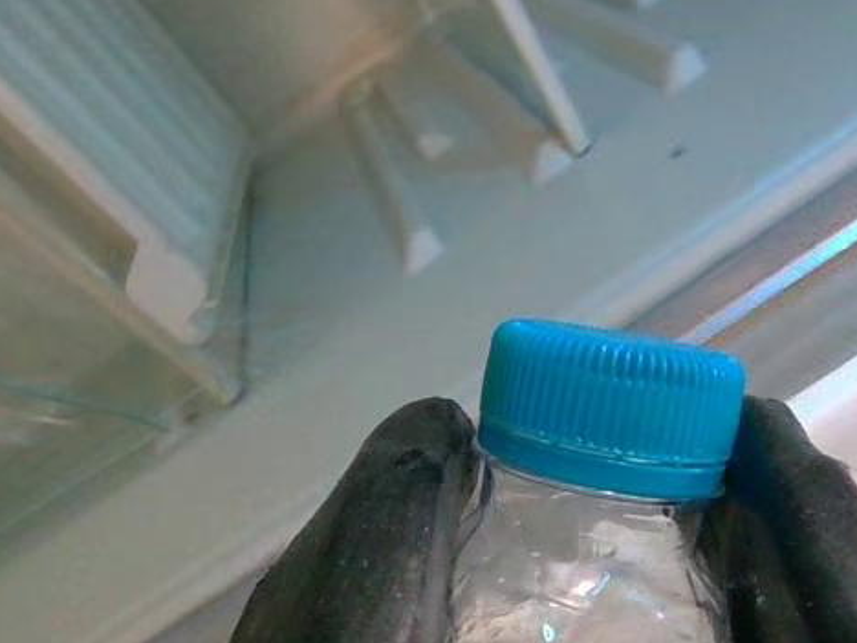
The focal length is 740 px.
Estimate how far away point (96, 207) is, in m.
0.255
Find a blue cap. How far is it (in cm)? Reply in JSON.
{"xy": [619, 413], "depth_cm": 8.0}
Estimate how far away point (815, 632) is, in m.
0.062
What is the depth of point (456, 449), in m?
0.084
